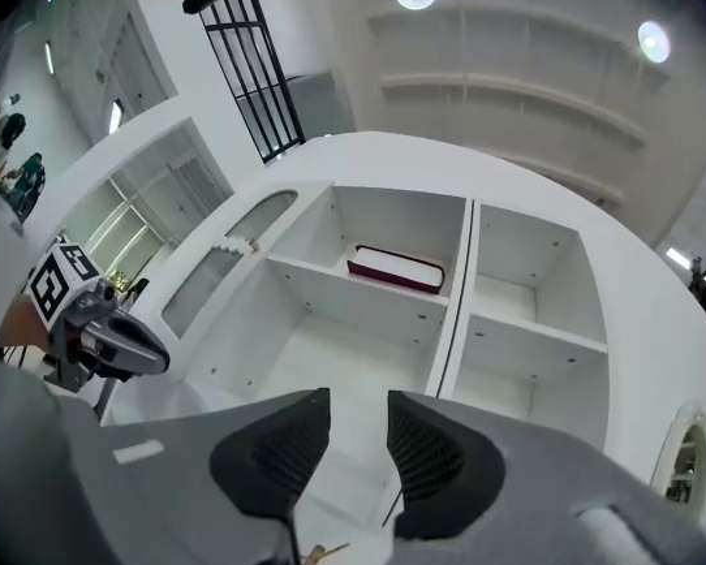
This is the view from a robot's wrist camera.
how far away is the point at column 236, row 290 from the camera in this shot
37.7 cm.

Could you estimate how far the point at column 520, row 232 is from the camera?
38.7 cm.

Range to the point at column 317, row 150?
168.7 cm.

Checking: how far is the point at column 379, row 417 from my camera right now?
38.6 cm.

